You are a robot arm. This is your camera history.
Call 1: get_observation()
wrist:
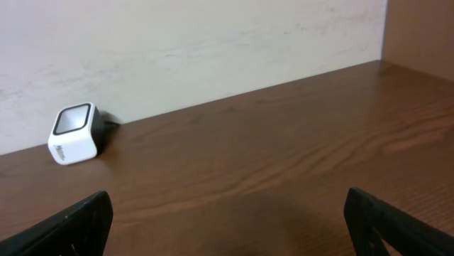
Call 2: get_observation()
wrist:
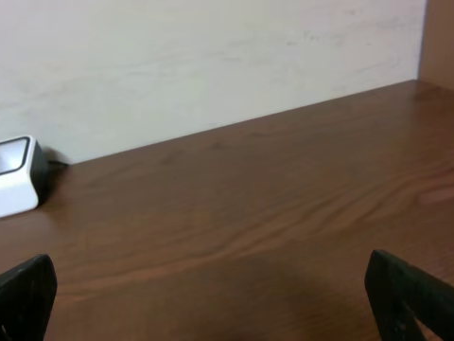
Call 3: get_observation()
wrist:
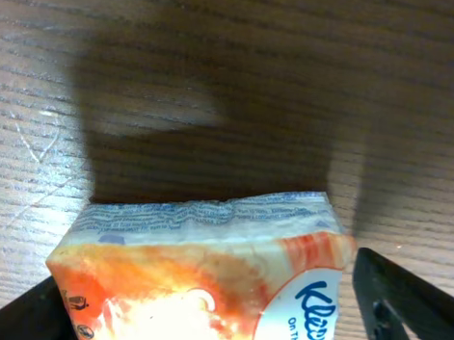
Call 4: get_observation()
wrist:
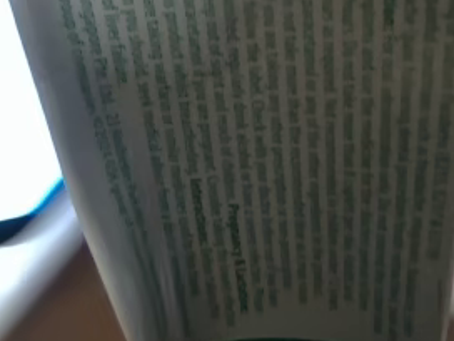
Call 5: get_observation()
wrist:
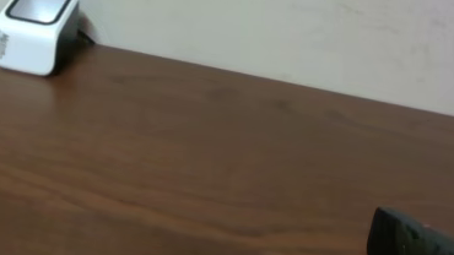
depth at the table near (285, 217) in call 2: 36.1 cm.
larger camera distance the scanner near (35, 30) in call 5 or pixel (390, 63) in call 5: Pixel (390, 63) in call 5.
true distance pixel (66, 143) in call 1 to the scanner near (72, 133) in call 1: 2.2 cm.
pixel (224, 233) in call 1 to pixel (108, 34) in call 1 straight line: 46.5 cm.
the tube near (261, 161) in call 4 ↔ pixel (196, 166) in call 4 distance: 0.7 cm.
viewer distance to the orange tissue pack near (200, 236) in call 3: 7.4 cm.
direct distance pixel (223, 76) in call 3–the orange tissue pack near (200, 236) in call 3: 4.1 cm.
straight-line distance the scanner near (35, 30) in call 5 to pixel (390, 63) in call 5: 47.6 cm.
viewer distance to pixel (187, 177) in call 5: 38.0 cm.
